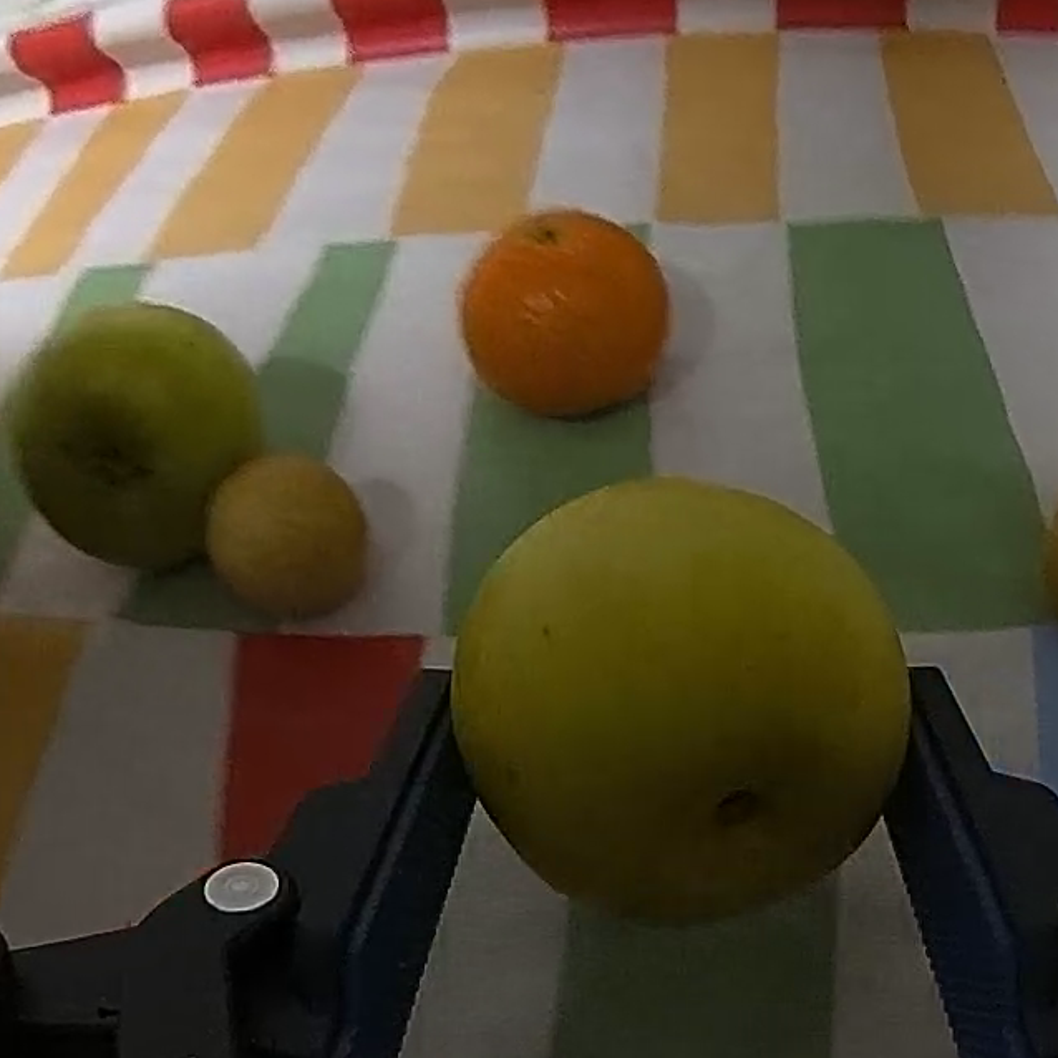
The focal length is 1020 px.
Which word wrongly describes where the green apple-like fruit located at [131, 417] is relative to the large yellow-green round fruit located at [675, 694], right or left?
right
If this photo were flipped left-to-right, would the green apple-like fruit located at [131, 417] be to the left or right of the large yellow-green round fruit located at [675, 694]?
right
